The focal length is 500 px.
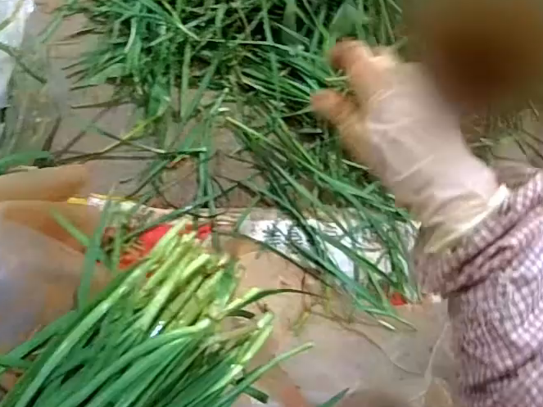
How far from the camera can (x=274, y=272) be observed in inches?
26.09

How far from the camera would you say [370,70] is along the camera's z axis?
33.3 cm

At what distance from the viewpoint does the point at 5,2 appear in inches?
15.13

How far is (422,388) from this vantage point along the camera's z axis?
1.621 ft

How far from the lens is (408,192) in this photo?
11.92 inches
